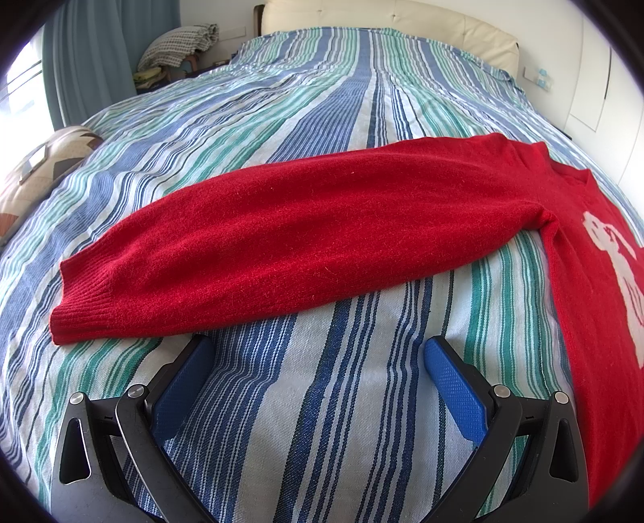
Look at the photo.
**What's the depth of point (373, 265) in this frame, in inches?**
roughly 4.1 inches

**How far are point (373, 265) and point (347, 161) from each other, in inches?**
roughly 3.0 inches

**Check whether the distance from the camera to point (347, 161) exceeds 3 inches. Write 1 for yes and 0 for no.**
1

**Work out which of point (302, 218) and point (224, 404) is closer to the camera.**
point (224, 404)

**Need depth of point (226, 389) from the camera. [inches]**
roughly 3.2 inches

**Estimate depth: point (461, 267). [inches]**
roughly 4.5 inches

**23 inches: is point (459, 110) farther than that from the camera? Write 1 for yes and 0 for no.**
0

